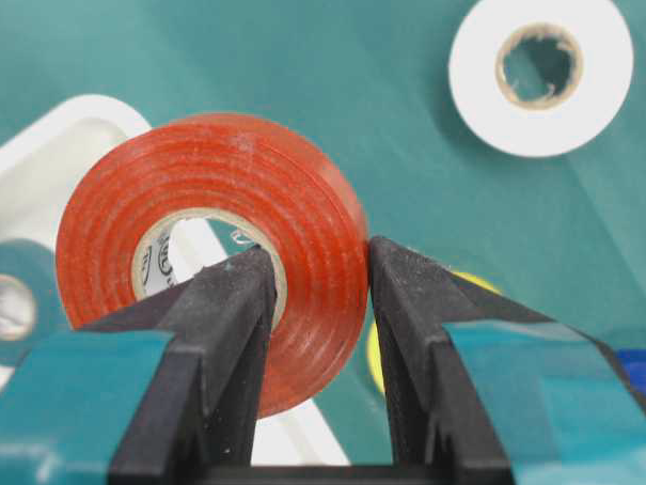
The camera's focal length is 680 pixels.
How far does pixel (472,157) sit from the orange tape at (211,250)?

Around 13.2 cm

Distance between pixel (37,269) and pixel (609,98) please

Around 29.5 cm

I want to know how far the orange tape at (211,250) is from the camera.

Around 32.2 cm

Find the distance between pixel (237,43) and the camera.

Around 33.7 cm

Identify the one closer to the camera: pixel (609,98) or pixel (100,377).

Pixel (100,377)

Using depth, how far is pixel (100,377) from pixel (626,83)?

Around 27.3 cm

